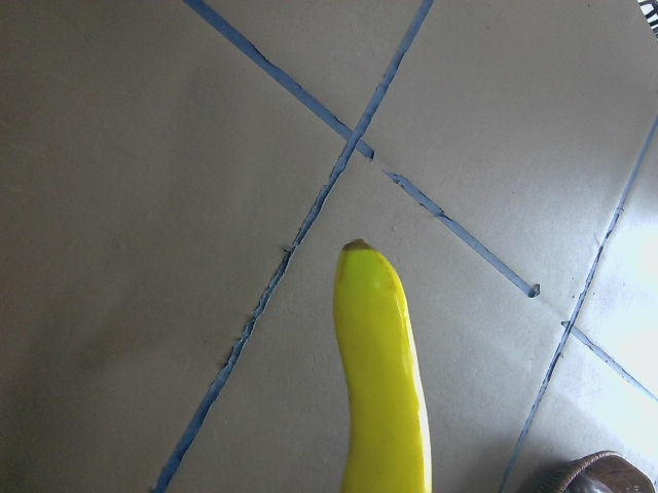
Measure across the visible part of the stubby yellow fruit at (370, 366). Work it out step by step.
Actual size ≈ 2.9 cm
Endpoints: (344, 368), (417, 364)
Apparent size = sqrt((417 - 344)^2 + (368 - 364)^2) = 73 px
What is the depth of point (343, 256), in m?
0.207
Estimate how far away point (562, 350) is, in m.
0.604
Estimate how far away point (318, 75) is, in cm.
38.5
